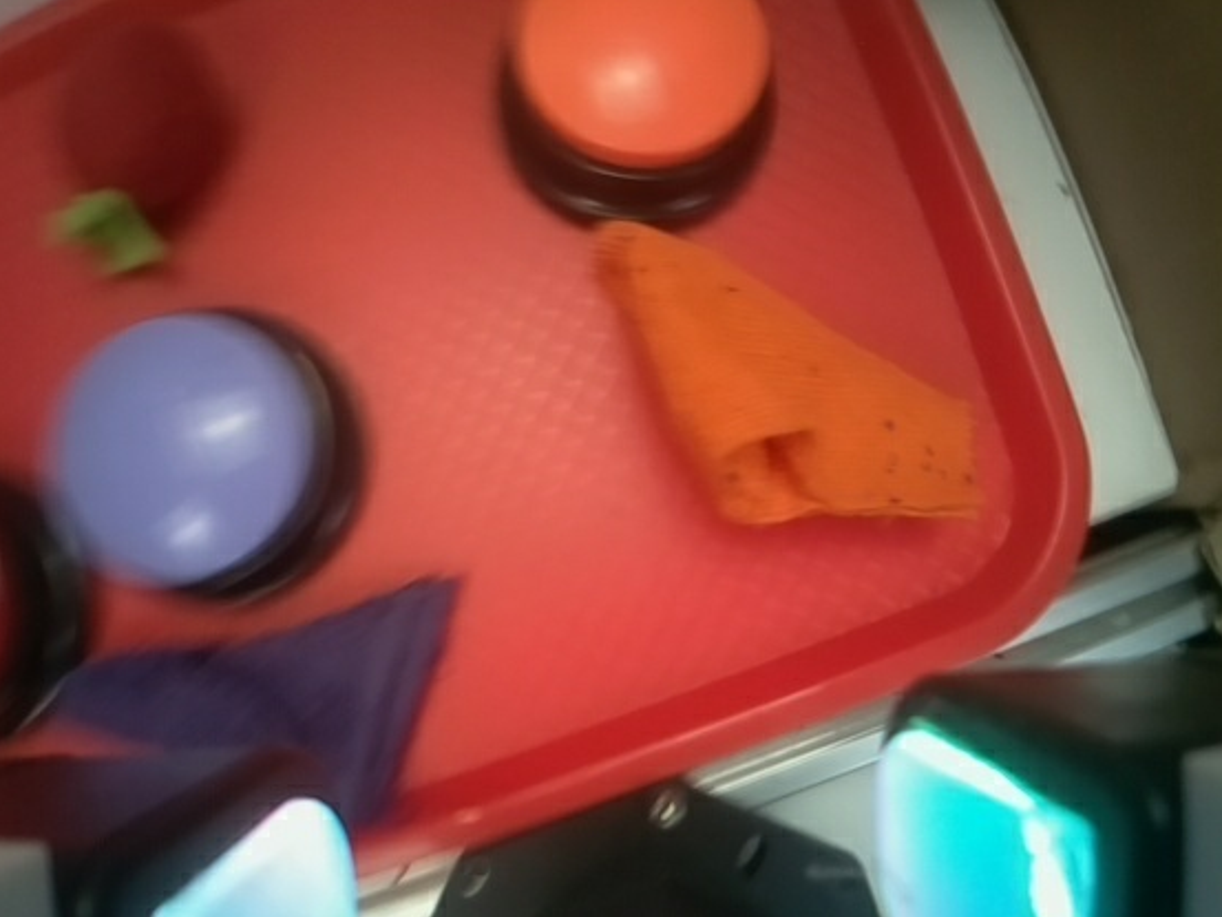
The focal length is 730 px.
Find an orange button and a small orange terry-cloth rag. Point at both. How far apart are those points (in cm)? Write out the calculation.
Orange button: pixel (641, 76), depth ~ 20.0 cm
Small orange terry-cloth rag: pixel (798, 425), depth ~ 17.1 cm
Offset across the image ~ 10.9 cm
Depth offset = 20.0 - 17.1 = 2.9 cm
Total distance = sqrt(offset across the image**2 + depth offset**2) = sqrt(10.9**2 + 2.9**2) = 11.3 cm
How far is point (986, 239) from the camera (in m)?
0.220
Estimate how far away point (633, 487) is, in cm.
23.1
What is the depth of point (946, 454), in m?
0.205
